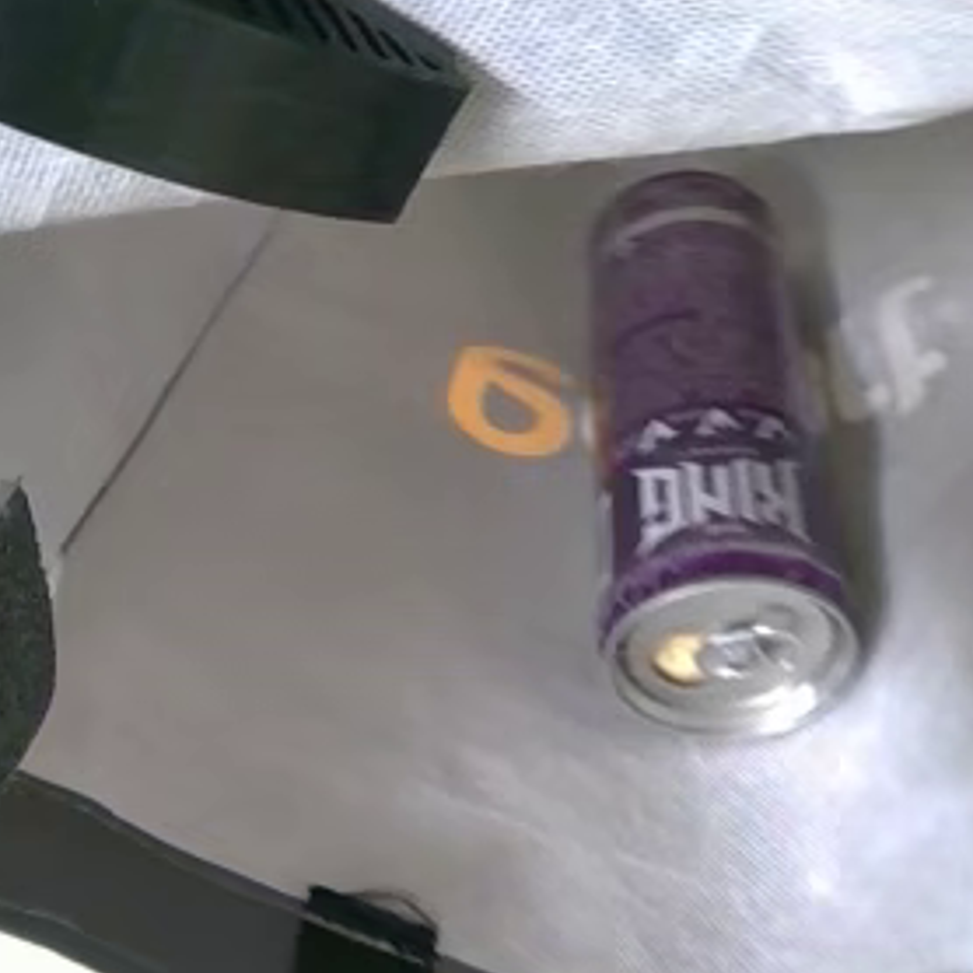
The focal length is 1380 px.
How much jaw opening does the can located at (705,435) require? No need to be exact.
I'd estimate 5cm.

